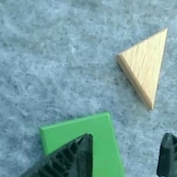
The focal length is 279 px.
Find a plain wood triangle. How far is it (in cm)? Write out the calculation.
Pixel: (146, 65)
Edge pixels: (117, 61), (160, 68)
Apparent size = sqrt((160 - 117)^2 + (68 - 61)^2) = 44 px
Physical size: about 2.4 cm
Distance = focal length * physical size / apparent size = 279 * 2.4 / 44 = 15.2 cm
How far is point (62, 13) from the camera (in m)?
0.16
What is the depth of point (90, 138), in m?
0.12
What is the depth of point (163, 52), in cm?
15.5
